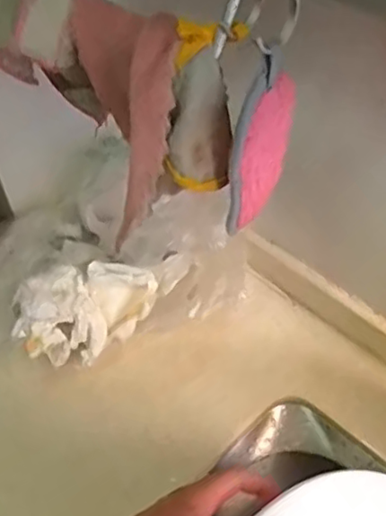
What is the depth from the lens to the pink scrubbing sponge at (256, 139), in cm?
43.0
